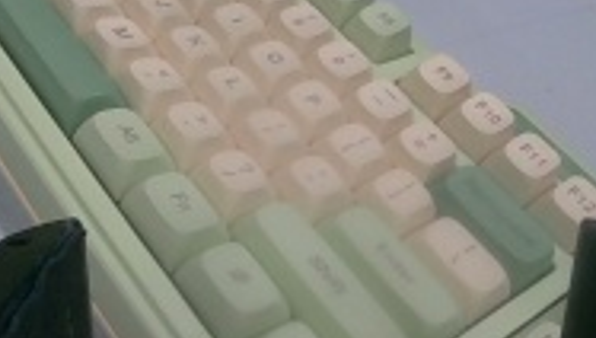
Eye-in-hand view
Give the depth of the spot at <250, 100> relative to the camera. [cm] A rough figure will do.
About 19 cm from the camera.

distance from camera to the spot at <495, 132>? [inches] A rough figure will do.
The camera is 8 in from the spot at <495, 132>.

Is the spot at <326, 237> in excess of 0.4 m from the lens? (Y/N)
N

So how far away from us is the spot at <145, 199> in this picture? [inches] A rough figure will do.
6 in from the camera.

